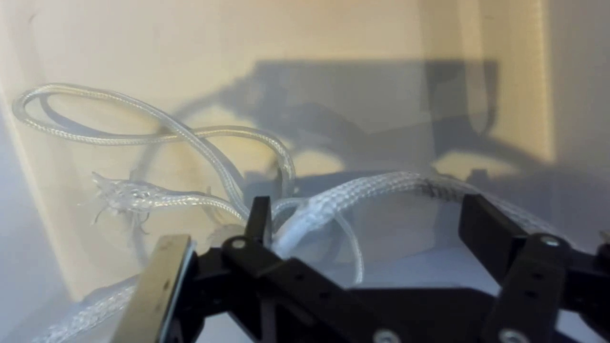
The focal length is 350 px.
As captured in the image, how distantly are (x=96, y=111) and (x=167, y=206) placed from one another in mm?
77

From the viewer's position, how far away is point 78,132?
232mm

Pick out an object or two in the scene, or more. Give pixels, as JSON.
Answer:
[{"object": "thin white cord", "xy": [119, 99]}, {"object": "thick white braided rope", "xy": [353, 193]}]

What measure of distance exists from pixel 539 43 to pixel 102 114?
28.1cm

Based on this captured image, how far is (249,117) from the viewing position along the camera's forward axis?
0.748ft

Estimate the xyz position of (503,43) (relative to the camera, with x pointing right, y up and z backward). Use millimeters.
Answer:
(124, 80, -217)

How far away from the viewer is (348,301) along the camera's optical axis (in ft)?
0.26

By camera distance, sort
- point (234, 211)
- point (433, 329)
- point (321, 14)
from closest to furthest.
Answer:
point (433, 329) → point (321, 14) → point (234, 211)

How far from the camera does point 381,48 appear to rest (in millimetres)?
218

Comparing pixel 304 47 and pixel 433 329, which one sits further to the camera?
pixel 304 47

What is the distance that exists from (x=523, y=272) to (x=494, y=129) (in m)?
0.16

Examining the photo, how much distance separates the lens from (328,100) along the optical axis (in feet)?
0.74

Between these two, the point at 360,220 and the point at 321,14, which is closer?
the point at 321,14

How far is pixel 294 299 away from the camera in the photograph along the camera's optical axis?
0.08m

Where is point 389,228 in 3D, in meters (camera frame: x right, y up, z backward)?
(0.060, -0.040, -0.245)

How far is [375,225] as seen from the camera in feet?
0.80

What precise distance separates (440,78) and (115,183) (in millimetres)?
226

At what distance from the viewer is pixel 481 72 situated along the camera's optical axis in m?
0.22
